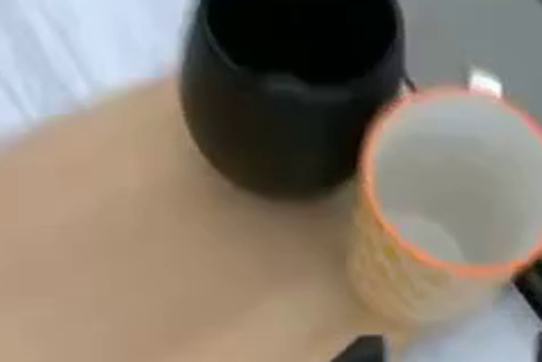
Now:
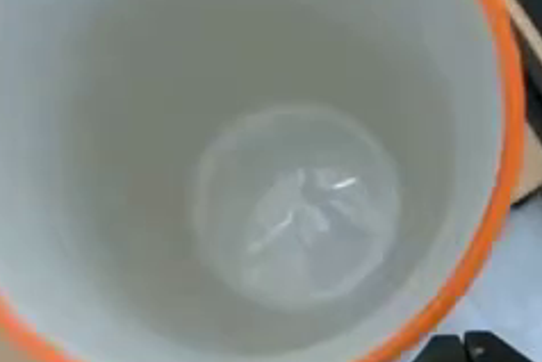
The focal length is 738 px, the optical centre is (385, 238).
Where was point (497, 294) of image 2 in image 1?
[494, 336]
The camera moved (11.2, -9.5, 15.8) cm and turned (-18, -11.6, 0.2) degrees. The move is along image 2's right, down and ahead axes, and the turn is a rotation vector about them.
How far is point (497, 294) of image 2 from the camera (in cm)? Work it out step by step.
Match in image 1: (494, 336)
Lens distortion: small
Without the rotation = (494, 336) rotated by (18, 11.6, -0.2) degrees = (656, 100)
Parallax in y = 100 − 294 = -194 px
Pixels from centre = 100 − 238 = -138 px
Depth = (focal length × move down − pixels from centre × move ahead) / parallax = (738 × (-9.5) − (-138) × 15.8) / (-194) = (-7011 − (-2180.4)) / (-194) = -4830.6 / (-194) = 24.9 cm
